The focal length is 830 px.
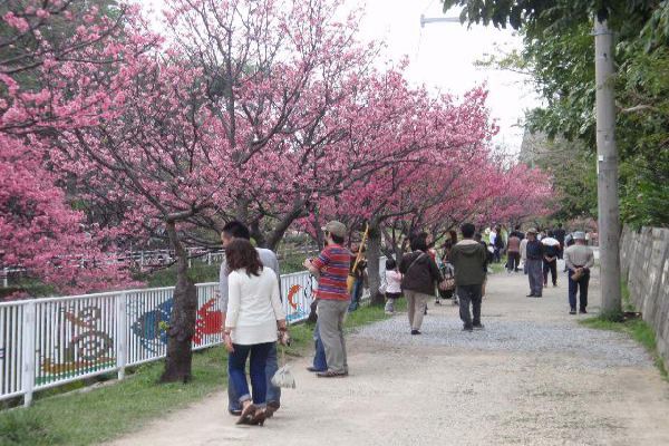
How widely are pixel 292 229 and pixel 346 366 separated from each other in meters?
11.0

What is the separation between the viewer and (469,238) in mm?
13672

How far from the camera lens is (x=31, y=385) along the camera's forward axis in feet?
27.3

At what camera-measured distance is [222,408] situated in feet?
25.3

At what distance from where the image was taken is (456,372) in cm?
955

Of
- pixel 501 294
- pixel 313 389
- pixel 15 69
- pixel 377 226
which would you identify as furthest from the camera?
pixel 501 294

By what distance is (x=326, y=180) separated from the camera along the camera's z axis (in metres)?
12.7

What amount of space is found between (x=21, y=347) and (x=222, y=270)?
234 centimetres

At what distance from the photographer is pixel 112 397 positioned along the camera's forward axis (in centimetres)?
837

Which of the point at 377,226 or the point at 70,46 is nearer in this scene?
the point at 70,46

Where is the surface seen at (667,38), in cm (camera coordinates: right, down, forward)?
(336, -186, 838)

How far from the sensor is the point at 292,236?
44.3m

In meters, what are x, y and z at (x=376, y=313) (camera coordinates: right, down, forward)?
(0.87, 1.88, 17.20)

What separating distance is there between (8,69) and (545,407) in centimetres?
568

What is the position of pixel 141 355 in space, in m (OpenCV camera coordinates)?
(-2.48, 1.69, 10.62)

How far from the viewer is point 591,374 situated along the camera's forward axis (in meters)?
9.38

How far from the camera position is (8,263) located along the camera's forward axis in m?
13.1

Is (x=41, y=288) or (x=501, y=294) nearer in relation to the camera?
(x=41, y=288)

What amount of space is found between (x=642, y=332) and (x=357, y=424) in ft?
23.7

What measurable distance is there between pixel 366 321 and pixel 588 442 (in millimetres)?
9404

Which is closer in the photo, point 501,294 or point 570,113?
point 570,113

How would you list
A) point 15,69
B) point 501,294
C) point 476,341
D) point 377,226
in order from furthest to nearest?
1. point 501,294
2. point 377,226
3. point 476,341
4. point 15,69

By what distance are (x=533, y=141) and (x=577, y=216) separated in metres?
7.67
